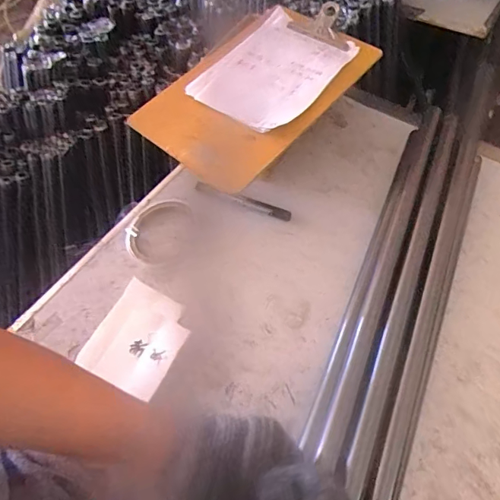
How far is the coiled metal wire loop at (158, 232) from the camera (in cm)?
58.2
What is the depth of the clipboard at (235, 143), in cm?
57.3
